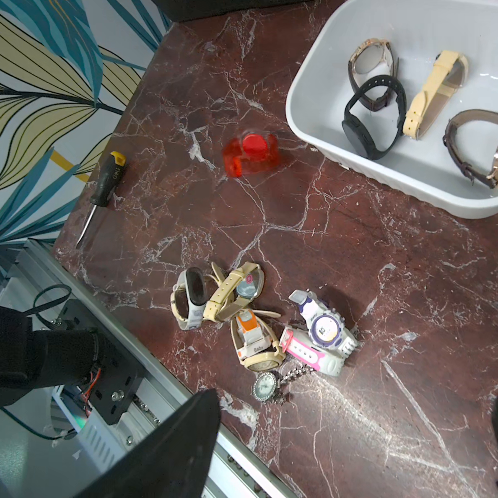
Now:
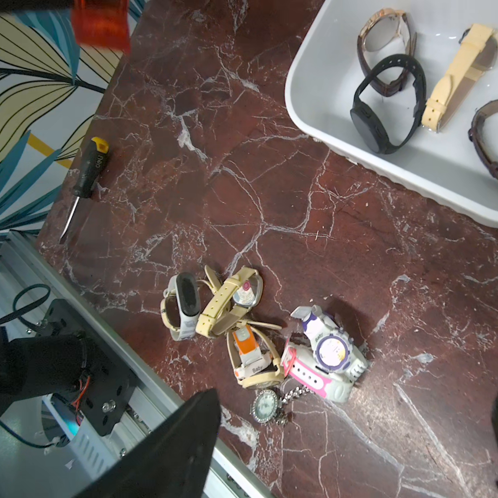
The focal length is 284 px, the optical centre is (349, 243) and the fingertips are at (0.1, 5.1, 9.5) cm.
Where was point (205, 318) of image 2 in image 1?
[212, 304]
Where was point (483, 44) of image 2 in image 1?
[451, 66]
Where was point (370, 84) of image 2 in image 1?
[359, 100]
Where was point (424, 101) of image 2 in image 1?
[404, 113]
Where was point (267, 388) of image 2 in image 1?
[266, 370]
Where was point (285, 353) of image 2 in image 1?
[283, 334]
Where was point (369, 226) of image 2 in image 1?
[360, 223]
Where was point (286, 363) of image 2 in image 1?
[284, 342]
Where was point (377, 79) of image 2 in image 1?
[364, 96]
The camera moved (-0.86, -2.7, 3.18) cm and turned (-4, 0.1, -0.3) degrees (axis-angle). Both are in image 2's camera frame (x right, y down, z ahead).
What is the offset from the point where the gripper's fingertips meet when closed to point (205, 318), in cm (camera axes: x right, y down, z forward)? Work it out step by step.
In image 1: (212, 304)
Lens distortion: small
With the camera's turn undone = (212, 304) rotated by (4, -0.1, 0.3) degrees = (213, 283)
Parallax in y = 283 − 318 = -35 px
Pixels from centre = 283 − 243 = 40 px
Depth = (focal length × move down − pixels from centre × move ahead) ÷ parallax = (284 × (-2.7) − 40 × 3.18) ÷ (-35) = (-766.8 − 127.2) ÷ (-35) = -894 ÷ (-35) = 25.5 cm
Right of the camera ≈ -13.0 cm
Down from the camera ≈ 6.3 cm
From the fingertips = (right, down, depth) − fingertips = (-13.0, 6.3, 25.5) − (0.1, 5.1, 9.5) = (-13.1, 1.2, 16.0) cm
Would closing now pinch that exact spot? no
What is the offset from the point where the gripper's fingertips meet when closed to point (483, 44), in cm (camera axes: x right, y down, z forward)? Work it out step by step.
In image 1: (451, 66)
Lens distortion: small
With the camera's turn undone = (451, 66) rotated by (4, -0.1, 0.3) degrees = (456, 38)
Parallax in x = 456 − 483 = -27 px
Pixels from centre = 456 − 349 = 107 px
Depth = (focal length × move right − pixels from centre × move ahead) ÷ parallax = (284 × (-0.86) − 107 × 3.18) ÷ (-27) = (-244.24 − 340.26) ÷ (-27) = -584.5 ÷ (-27) = 21.6 cm
Right of the camera ≈ 10.2 cm
Down from the camera ≈ -14.2 cm
From the fingertips = (right, down, depth) − fingertips = (10.2, -14.2, 21.6) − (0.1, 5.1, 9.5) = (10.1, -19.3, 12.1) cm
Would closing now pinch that exact spot? no
